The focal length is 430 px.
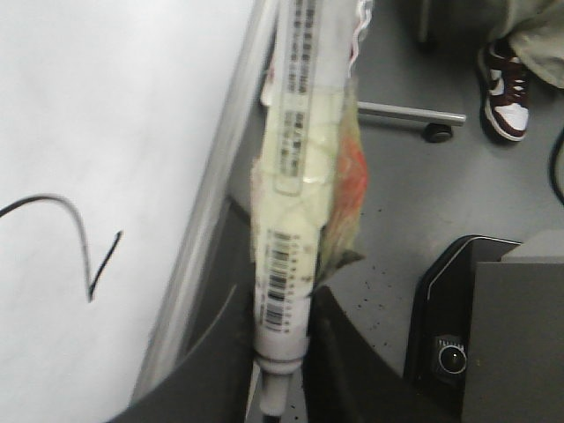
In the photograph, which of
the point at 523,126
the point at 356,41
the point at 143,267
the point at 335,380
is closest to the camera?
the point at 335,380

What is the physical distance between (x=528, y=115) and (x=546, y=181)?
18.1cm

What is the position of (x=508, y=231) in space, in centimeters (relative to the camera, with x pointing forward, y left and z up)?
(104.7, -54.1, -9.0)

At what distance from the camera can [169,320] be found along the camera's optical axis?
0.834 ft

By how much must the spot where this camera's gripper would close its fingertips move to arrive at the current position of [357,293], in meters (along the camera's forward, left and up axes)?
(0.931, -0.181, -0.206)

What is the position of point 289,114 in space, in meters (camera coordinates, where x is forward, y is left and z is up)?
(0.085, -0.001, 0.016)

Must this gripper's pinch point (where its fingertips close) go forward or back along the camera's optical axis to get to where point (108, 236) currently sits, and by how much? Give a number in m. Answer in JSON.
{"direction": "forward", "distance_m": 0.115}

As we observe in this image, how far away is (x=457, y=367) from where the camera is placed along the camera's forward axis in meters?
0.793

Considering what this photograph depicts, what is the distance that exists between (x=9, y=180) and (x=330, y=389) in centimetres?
18.4

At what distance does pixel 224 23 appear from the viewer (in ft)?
0.944

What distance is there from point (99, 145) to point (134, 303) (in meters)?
0.088

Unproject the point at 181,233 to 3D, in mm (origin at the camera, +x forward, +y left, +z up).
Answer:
(265, 61, -24)

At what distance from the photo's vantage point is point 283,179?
8.9 centimetres

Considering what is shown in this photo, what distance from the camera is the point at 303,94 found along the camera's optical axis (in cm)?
8.3

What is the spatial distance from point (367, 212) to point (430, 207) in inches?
6.07

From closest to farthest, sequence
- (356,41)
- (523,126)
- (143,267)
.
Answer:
1. (356,41)
2. (143,267)
3. (523,126)

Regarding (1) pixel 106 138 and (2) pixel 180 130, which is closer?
(1) pixel 106 138

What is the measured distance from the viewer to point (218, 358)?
0.078 m

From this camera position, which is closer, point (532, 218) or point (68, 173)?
point (68, 173)

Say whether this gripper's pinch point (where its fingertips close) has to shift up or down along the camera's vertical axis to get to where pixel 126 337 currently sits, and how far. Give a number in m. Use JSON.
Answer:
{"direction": "down", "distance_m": 0.046}

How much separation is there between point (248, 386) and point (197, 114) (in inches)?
8.31

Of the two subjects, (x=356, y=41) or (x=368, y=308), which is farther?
(x=368, y=308)

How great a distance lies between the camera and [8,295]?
0.198m

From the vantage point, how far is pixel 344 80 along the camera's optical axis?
85 millimetres

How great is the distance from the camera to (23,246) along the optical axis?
0.664 feet

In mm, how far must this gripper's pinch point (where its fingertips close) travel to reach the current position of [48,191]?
149

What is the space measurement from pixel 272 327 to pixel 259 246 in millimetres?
19
